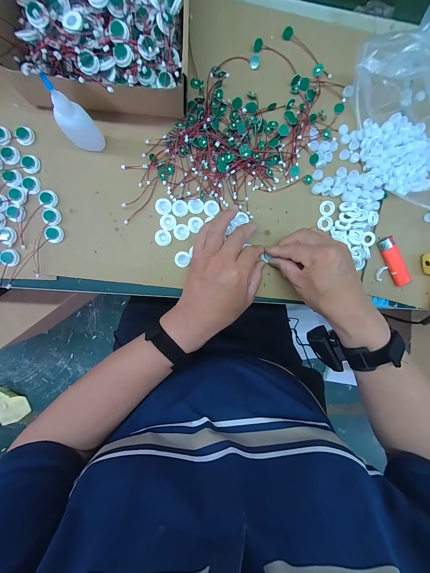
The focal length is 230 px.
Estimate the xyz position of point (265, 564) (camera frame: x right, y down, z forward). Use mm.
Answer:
(35, 189, 154)

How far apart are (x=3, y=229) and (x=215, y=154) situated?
0.308m

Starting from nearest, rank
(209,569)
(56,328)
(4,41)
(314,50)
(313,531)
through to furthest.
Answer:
1. (209,569)
2. (313,531)
3. (4,41)
4. (314,50)
5. (56,328)

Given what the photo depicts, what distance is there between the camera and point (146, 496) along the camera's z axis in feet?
0.638

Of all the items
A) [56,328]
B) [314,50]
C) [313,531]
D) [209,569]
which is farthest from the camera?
[56,328]

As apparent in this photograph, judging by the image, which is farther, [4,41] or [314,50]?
[314,50]

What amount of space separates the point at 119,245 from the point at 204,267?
13.2 centimetres

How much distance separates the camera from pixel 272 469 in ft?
0.713

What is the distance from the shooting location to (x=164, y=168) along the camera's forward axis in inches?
12.68

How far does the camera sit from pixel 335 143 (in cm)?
34.1

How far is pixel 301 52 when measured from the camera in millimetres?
332

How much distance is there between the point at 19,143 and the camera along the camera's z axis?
0.985 ft

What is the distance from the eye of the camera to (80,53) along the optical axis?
25.1 cm

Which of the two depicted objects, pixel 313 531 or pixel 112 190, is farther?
pixel 112 190

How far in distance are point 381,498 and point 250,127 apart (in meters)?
0.469

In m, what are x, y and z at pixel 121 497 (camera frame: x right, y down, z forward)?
(-0.080, 0.181, 0.194)

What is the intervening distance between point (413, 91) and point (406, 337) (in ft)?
2.045

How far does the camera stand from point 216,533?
0.167 meters

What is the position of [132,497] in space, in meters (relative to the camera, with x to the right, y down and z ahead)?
(-0.071, 0.181, 0.194)

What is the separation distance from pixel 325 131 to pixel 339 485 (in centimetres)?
44.3

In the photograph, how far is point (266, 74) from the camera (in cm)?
33.2

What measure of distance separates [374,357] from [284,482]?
0.579ft

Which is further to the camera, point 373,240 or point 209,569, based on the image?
point 373,240
